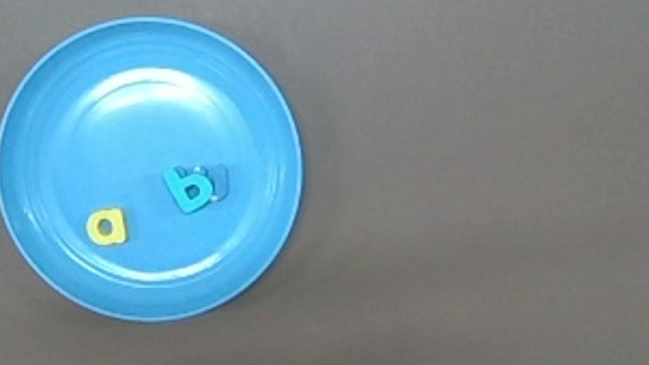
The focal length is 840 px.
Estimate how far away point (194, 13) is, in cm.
55.3
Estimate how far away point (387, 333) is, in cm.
58.2
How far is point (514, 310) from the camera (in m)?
0.584
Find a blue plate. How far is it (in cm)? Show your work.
Location: (147, 119)
Edge pixels: (41, 61), (257, 277)
Span in pixels = √((257 − 41)² + (277 − 61)²) = 305 px
True span ≈ 19.7 cm
Depth = focal length × true span / span in pixels = 840 × 19.7 / 305 = 54.3 cm
